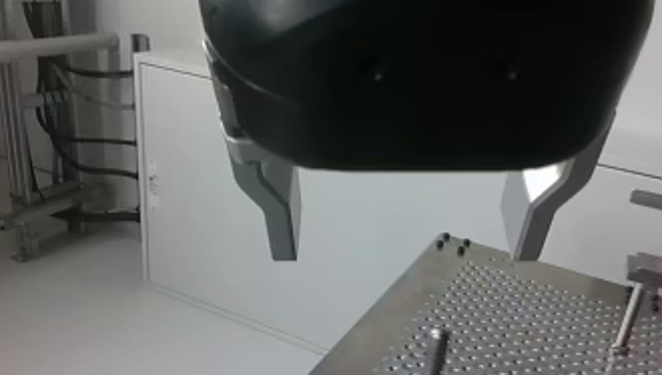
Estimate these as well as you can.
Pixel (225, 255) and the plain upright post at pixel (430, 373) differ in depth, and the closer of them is the plain upright post at pixel (430, 373).
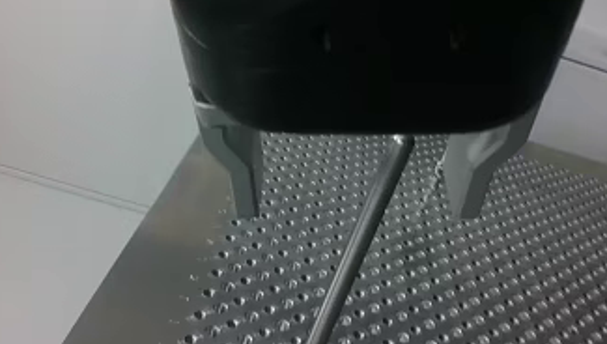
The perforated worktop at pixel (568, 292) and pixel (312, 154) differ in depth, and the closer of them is the perforated worktop at pixel (568, 292).
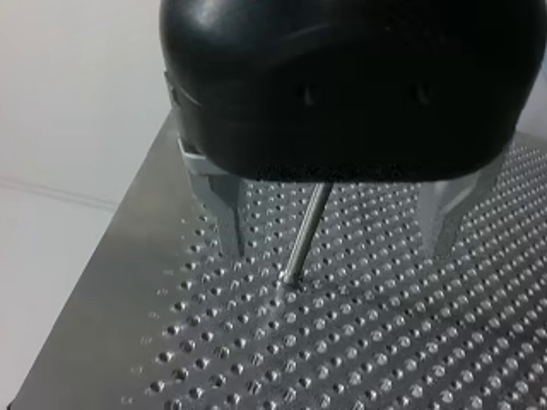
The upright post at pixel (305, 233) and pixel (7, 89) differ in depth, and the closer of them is the upright post at pixel (305, 233).
